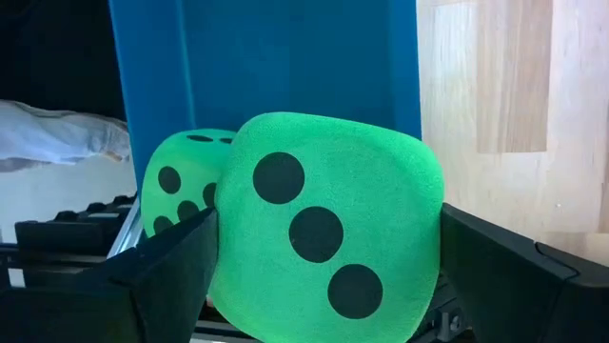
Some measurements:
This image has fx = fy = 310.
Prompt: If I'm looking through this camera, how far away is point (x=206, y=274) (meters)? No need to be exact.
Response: 0.09m.

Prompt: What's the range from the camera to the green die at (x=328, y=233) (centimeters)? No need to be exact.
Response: 10cm.

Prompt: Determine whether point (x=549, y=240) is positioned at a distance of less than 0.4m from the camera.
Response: Yes.

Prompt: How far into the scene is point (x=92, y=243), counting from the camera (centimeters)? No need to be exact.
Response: 34cm.

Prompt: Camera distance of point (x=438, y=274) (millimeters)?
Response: 98mm.

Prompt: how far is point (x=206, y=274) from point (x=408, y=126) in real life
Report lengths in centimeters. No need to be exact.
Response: 18cm.

